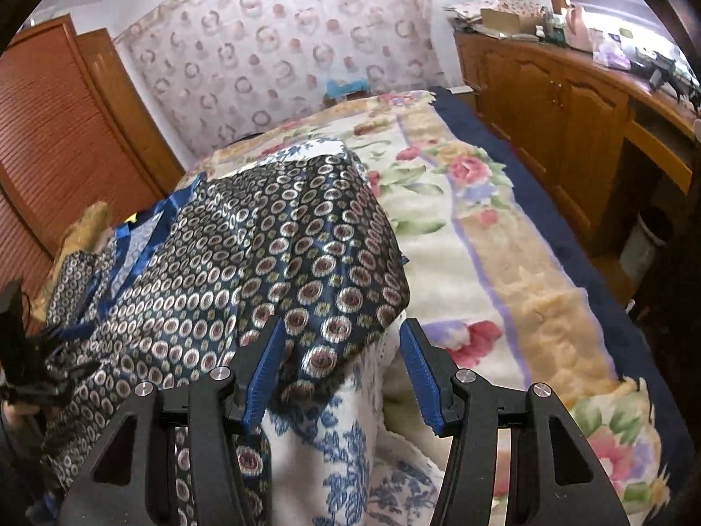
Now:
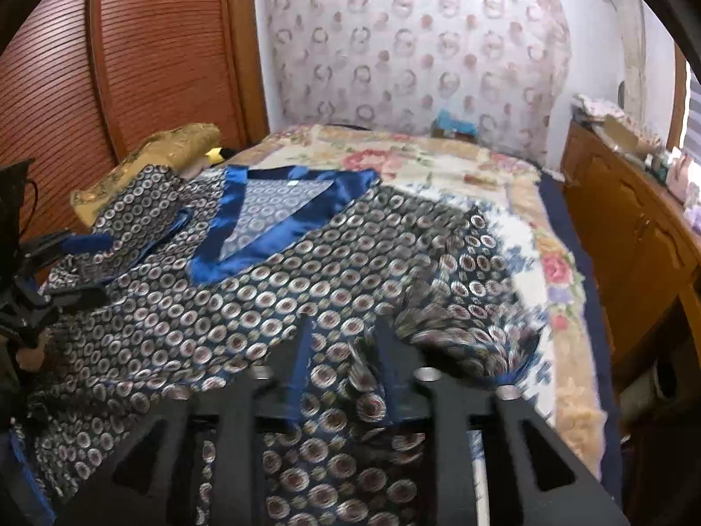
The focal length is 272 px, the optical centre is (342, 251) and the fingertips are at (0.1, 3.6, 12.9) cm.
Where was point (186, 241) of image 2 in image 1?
[97, 297]
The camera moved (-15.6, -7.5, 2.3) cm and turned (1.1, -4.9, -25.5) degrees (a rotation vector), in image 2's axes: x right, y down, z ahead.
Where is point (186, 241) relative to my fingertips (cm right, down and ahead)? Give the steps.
Match in image 1: (97, 297)
Lens distortion: too large to triangulate
Depth ~ 29.0 cm
Right of the camera ~ -18.9 cm
Down from the camera ~ -1.2 cm
From the fingertips = (right, down, depth) - fingertips = (-18.9, -1.2, 29.0) - (0.1, 3.6, 12.9) = (-19.0, -4.8, 16.1) cm
Is that point where the fingertips would close? no
